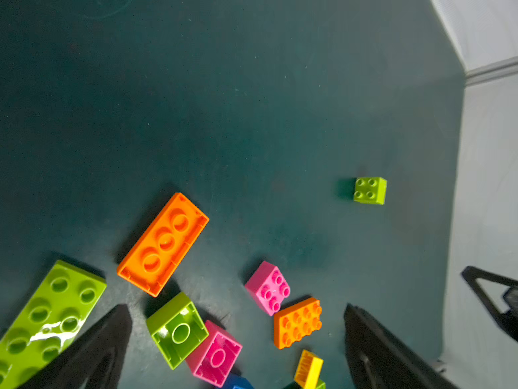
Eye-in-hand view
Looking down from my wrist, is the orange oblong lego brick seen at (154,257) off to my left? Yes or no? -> yes
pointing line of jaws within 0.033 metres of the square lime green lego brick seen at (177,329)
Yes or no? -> no
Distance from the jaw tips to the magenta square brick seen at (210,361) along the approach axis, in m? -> 0.034 metres
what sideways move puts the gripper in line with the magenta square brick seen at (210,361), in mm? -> left by 22 millimetres
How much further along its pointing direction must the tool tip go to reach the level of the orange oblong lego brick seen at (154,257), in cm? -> 5.4 centimetres
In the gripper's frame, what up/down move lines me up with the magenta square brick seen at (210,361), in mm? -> down by 93 millimetres
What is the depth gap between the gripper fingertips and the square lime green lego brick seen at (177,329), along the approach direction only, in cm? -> 4.0 centimetres
